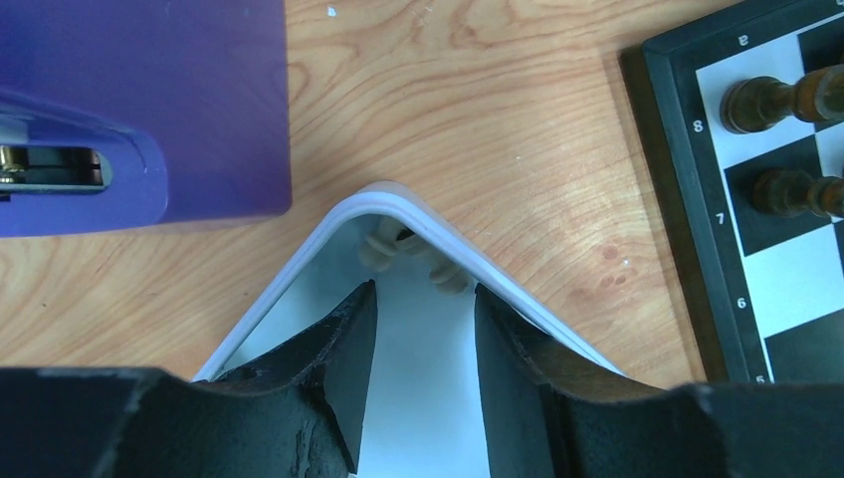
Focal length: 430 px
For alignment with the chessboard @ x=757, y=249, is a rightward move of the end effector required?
yes
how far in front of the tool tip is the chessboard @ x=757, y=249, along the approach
0.9 centimetres
